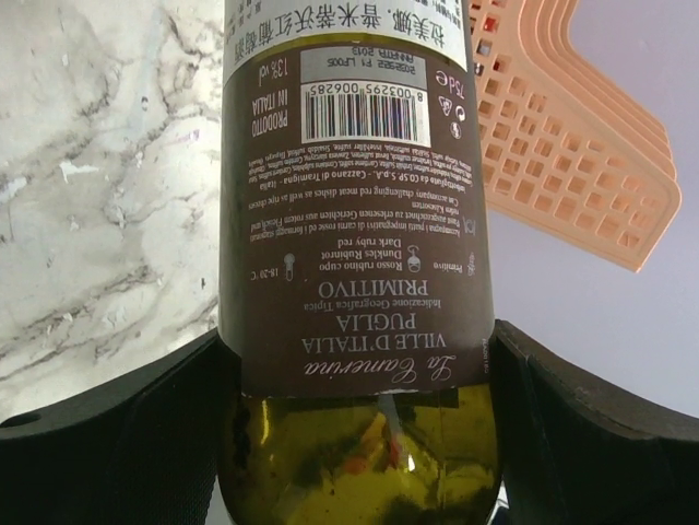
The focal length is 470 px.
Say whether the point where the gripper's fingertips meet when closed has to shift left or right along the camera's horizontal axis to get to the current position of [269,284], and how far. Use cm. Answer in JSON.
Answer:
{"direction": "left", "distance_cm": 2.1}

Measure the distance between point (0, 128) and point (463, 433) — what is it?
0.622ft

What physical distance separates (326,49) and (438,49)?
0.028 meters

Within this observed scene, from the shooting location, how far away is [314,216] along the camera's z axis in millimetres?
99

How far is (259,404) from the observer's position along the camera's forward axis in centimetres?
9.9

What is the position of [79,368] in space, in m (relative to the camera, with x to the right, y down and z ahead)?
(-0.145, 0.057, 0.262)

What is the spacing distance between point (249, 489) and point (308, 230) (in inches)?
2.19

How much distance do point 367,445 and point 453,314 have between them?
3.2 centimetres

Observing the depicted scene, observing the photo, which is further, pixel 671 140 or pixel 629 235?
pixel 671 140

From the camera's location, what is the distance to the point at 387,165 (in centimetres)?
10.1

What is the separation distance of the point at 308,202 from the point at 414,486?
6.1cm

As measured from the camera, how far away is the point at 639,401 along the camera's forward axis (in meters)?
0.077

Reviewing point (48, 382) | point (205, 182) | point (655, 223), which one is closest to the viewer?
point (48, 382)

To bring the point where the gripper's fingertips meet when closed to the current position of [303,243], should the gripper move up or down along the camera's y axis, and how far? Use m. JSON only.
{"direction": "up", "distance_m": 0.025}

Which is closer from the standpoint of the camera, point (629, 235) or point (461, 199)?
point (461, 199)

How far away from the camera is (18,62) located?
6.84 inches

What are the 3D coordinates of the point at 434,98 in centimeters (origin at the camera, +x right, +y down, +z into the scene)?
(2.0, -3.8, 11.0)

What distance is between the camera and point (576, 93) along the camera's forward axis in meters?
0.427

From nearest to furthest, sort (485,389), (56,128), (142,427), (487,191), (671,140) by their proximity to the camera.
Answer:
(142,427) < (485,389) < (56,128) < (487,191) < (671,140)

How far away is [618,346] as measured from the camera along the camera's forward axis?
737 mm

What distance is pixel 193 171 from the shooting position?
0.271 metres

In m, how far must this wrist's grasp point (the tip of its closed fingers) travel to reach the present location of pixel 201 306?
0.216

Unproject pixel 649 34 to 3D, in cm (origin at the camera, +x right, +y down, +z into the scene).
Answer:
(42.3, -32.2, 63.5)

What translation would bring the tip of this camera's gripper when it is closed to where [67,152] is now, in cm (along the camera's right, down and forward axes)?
(-12.0, -6.6, 5.4)

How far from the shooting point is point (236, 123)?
0.372 feet

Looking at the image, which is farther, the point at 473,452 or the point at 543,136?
the point at 543,136
